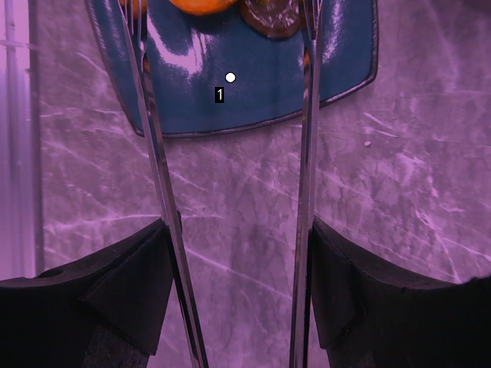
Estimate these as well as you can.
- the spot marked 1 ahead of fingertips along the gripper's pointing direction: 110 millimeters
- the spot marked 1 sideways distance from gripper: left by 10 millimeters
